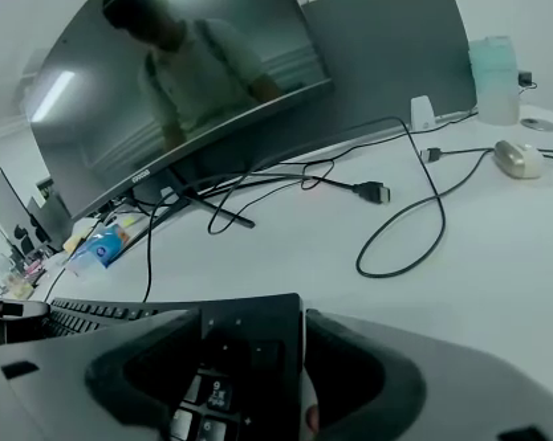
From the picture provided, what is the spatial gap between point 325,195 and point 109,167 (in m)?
0.351

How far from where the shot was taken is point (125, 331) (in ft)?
0.211

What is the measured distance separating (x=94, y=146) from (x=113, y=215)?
30.0cm

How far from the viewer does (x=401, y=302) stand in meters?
0.106

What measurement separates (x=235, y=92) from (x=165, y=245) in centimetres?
24.5

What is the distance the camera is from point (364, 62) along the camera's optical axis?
24.8cm

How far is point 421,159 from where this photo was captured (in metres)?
0.206

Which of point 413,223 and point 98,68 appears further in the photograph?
point 98,68

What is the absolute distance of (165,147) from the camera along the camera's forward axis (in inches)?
9.63

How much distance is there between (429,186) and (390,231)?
0.076m

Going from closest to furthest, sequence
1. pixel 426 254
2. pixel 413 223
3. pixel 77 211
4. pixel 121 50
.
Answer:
pixel 426 254
pixel 413 223
pixel 121 50
pixel 77 211

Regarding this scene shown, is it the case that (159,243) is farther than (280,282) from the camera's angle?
Yes

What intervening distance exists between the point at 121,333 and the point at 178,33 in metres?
0.308

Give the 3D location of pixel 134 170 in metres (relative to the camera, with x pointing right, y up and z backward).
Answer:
(-0.225, 0.080, -0.265)

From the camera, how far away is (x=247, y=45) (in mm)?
180

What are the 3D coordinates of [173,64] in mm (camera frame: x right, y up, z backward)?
(-127, 200, -192)

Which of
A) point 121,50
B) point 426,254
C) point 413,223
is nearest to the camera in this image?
point 426,254

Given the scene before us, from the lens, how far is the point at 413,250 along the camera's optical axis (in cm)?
13.0

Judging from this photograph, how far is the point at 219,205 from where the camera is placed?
321 millimetres

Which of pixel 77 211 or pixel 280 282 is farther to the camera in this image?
pixel 77 211

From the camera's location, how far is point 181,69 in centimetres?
19.5

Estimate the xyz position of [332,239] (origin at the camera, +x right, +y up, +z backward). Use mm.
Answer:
(48, -16, -172)

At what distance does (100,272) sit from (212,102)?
1.245 ft
